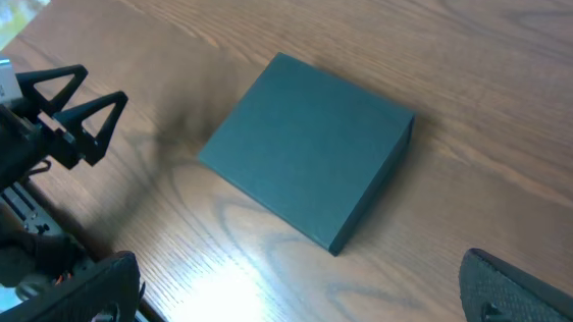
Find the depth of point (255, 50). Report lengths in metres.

0.571

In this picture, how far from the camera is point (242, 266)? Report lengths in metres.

0.440

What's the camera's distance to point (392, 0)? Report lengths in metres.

0.538

